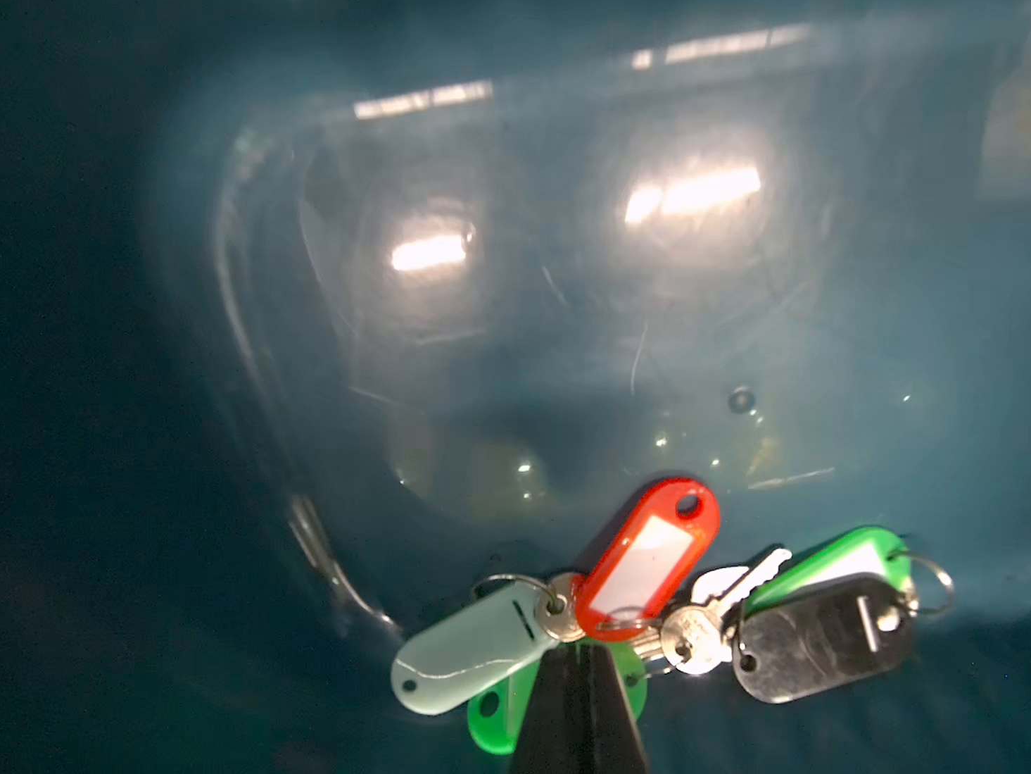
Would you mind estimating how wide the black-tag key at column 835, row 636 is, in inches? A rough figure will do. 1
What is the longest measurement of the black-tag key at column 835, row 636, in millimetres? 48
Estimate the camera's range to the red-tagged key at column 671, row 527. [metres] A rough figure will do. 0.12
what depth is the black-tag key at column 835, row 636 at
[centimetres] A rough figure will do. 13
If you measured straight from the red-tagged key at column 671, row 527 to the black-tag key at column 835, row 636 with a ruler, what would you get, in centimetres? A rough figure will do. 5
